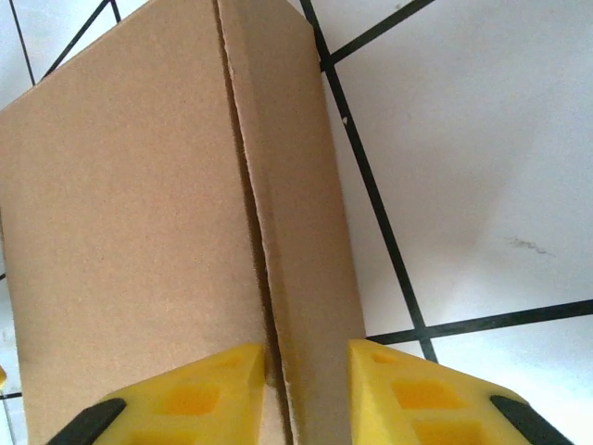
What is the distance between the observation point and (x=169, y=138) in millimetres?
106

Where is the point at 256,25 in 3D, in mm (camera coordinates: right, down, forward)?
(-11, -55, 99)

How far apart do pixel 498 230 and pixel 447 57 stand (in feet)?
0.18

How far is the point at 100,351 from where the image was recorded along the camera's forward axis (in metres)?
0.13

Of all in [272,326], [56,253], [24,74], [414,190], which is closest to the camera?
[272,326]

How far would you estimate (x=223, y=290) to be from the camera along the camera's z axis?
0.10 meters

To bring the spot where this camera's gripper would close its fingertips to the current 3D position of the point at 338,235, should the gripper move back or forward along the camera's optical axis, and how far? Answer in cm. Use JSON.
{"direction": "forward", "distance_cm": 3.0}

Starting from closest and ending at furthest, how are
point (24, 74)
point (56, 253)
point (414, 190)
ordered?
point (414, 190) < point (56, 253) < point (24, 74)

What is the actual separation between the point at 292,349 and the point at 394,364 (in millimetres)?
25

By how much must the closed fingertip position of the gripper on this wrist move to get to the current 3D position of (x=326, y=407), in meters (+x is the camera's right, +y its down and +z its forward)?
(0.006, 0.013, 0.002)

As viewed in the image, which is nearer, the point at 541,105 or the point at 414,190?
the point at 541,105

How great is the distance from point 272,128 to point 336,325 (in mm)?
60

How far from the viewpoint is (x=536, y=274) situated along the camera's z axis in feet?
0.34

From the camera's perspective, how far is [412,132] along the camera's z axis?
0.385 ft

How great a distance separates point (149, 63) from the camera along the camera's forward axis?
11.1 cm

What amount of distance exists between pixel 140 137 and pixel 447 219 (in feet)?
0.33

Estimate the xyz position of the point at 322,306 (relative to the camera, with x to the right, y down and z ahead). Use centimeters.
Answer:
(0.8, 2.3, 10.5)

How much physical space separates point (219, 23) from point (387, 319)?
0.345 feet

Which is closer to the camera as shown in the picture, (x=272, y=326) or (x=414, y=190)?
(x=272, y=326)

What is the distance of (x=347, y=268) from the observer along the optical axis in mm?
125

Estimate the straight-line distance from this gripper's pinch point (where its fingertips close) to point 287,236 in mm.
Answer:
32

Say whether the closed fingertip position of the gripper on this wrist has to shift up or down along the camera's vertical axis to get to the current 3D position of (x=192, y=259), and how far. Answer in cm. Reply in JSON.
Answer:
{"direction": "up", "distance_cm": 2.5}

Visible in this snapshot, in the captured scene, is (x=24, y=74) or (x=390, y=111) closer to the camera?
(x=390, y=111)

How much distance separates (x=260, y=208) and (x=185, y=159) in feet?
0.09

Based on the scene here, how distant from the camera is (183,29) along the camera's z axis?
0.10 meters

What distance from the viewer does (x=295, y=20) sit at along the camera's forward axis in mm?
119

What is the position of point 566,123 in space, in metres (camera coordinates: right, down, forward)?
(0.072, -0.027, 0.096)
